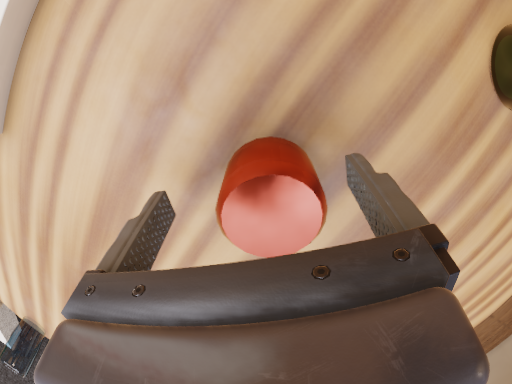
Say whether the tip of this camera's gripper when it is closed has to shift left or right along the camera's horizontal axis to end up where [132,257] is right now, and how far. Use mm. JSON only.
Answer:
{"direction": "left", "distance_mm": 57}

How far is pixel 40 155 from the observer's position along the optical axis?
17.9 cm

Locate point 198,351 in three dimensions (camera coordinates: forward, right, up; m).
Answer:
(0.046, -0.012, -0.033)

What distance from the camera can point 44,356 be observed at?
45mm

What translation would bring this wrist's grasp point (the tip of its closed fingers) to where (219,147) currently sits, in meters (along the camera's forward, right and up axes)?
(0.019, -0.024, 0.027)

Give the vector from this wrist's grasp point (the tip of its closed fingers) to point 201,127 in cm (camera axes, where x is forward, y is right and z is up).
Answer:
(1.2, -3.5, 4.0)

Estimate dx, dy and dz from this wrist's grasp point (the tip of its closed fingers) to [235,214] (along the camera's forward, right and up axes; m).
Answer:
(-0.015, -0.010, -0.015)

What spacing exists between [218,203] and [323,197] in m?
0.057

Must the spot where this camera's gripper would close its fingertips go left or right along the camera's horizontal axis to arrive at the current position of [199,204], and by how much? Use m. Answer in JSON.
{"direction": "left", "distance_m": 0.043}

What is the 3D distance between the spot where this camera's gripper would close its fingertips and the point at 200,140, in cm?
5.2

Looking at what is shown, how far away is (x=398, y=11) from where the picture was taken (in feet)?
0.404

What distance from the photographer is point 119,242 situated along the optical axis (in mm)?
115

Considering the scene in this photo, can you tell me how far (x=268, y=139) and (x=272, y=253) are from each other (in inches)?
2.81

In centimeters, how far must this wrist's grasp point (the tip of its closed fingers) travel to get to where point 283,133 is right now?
4.2

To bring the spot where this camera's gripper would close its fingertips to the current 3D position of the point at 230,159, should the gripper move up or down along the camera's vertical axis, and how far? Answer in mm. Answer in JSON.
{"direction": "up", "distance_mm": 19}

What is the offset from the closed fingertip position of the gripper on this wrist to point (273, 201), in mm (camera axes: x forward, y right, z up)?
(-19, 10, -8)

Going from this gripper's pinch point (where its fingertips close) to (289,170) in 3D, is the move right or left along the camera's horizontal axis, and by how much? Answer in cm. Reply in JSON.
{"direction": "right", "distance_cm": 1.8}

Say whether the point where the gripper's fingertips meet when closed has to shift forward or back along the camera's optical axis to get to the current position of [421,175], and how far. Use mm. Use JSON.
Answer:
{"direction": "forward", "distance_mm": 24}

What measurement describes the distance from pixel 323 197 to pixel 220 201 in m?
0.056

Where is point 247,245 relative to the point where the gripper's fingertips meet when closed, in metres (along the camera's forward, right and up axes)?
(-0.004, -0.004, -0.034)
